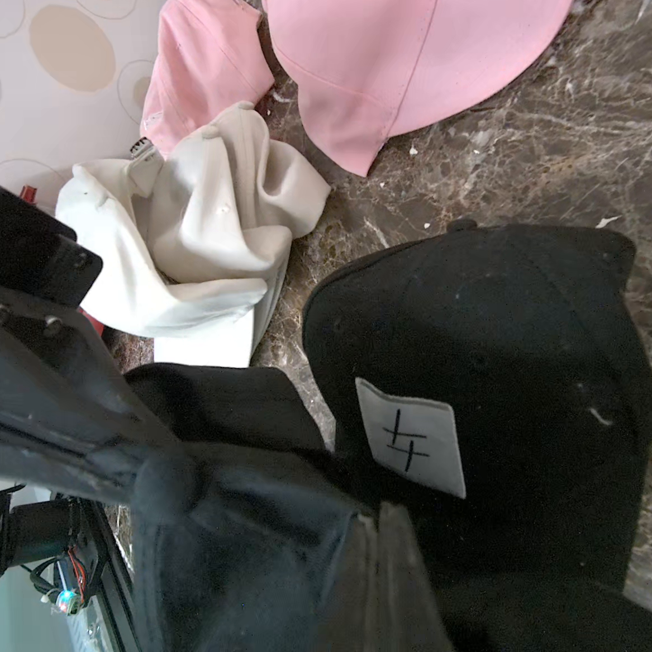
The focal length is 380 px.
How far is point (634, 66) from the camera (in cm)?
19.2
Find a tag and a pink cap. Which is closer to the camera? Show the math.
Tag: at (412, 436), depth ≈ 15.7 cm
Pink cap: at (210, 68), depth ≈ 38.0 cm
Depths: 15.7 < 38.0
Closer to the camera: tag
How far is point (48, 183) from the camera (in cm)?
60.9
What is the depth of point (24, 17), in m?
0.537
